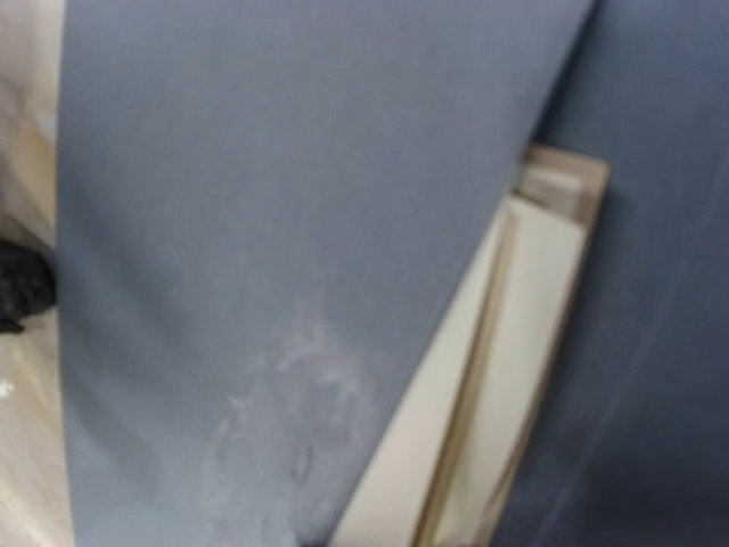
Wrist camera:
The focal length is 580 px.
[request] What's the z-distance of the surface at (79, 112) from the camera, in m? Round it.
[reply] I'd estimate 0.10m.
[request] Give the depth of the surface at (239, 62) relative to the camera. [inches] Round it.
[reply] Approximately 3in.
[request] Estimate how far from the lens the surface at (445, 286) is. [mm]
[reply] I'd say 73mm.
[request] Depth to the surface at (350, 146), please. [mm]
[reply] It's roughly 75mm from the lens.
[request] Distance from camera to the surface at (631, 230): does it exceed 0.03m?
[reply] yes
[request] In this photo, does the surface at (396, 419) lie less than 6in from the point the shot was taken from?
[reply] yes
